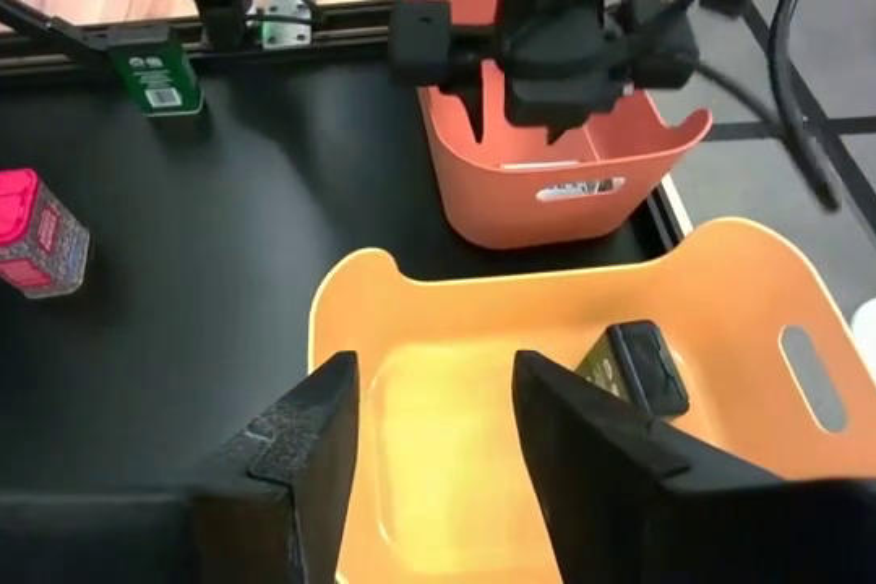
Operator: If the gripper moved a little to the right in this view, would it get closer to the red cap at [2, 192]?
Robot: no
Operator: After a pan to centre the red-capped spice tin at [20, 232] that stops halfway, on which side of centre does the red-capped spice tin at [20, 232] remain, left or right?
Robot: left
